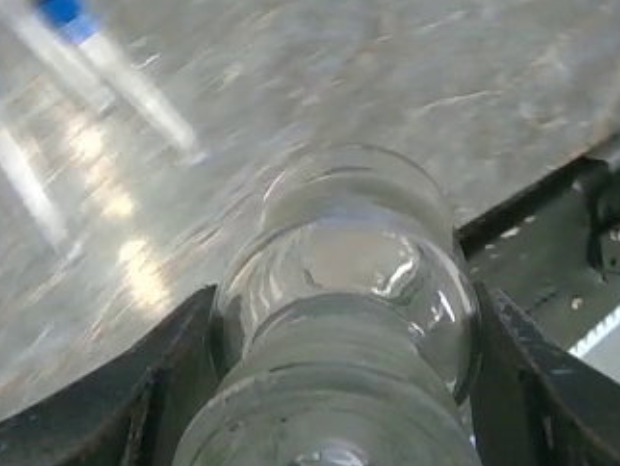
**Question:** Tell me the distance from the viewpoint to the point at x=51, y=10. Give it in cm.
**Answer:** Somewhere near 25.2 centimeters.

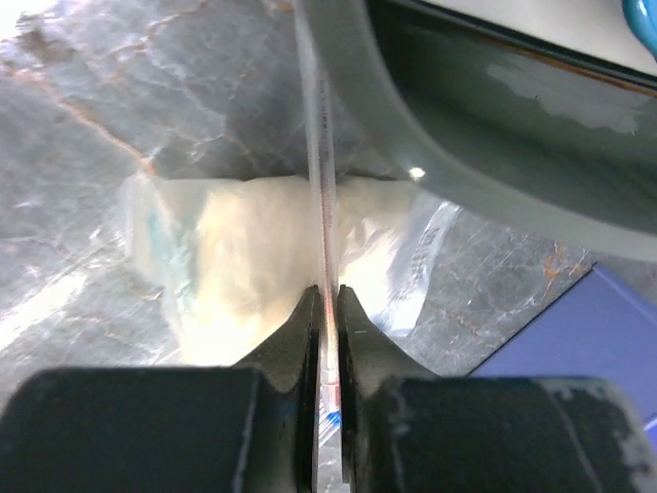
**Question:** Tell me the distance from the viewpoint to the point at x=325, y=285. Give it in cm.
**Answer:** Somewhere near 15.6 centimeters.

